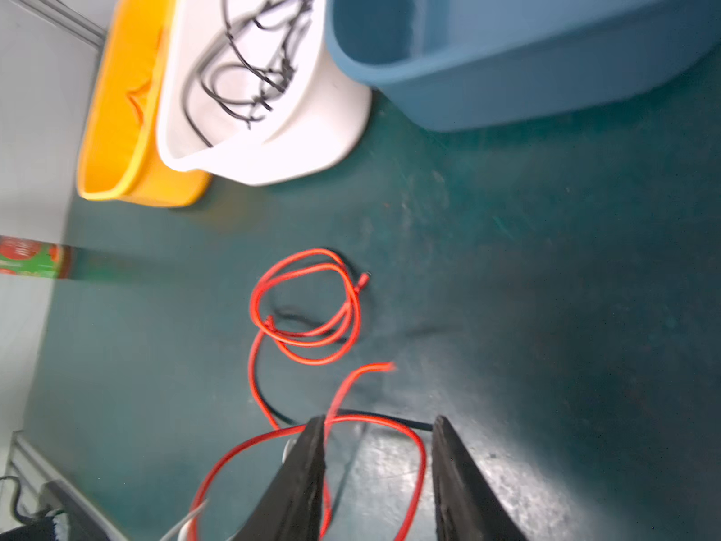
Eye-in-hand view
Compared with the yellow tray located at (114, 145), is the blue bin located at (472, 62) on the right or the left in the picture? right
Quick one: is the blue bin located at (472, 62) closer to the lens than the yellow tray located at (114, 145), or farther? closer
